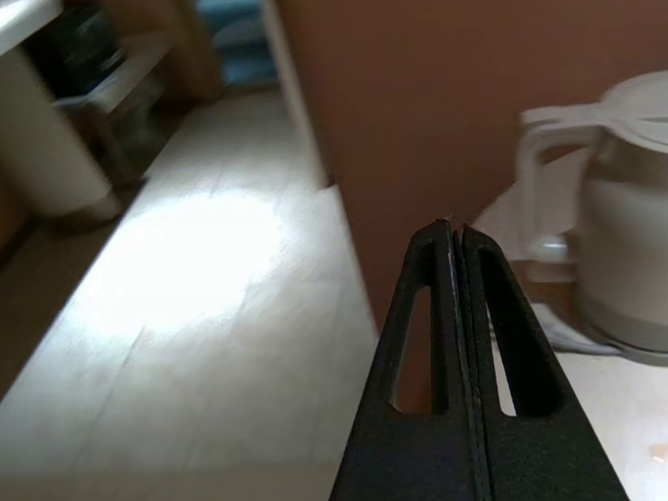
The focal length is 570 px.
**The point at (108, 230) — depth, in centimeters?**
233.0 centimeters.

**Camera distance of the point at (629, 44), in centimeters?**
64.1 centimeters.

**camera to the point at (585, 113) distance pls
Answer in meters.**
0.397 meters.

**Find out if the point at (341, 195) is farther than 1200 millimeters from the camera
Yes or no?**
No.

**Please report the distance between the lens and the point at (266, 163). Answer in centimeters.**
242.0 centimeters.

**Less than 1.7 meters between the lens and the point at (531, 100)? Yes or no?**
Yes.

